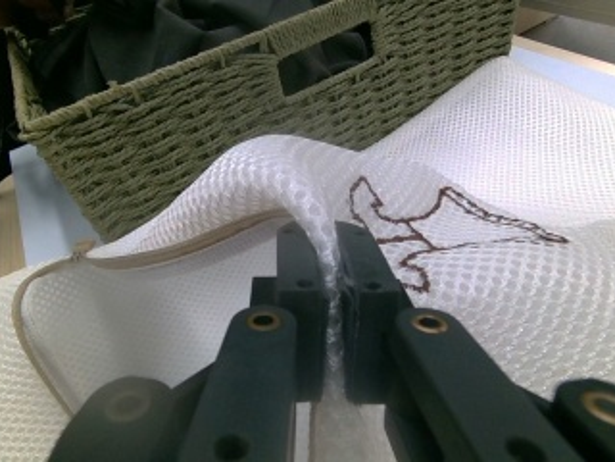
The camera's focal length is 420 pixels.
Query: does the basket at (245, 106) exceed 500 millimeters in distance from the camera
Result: Nope.
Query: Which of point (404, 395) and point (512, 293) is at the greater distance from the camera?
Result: Point (512, 293).
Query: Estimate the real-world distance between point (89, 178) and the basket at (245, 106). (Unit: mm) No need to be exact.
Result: Around 106 millimeters.
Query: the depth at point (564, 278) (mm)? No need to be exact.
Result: Around 171 millimeters.
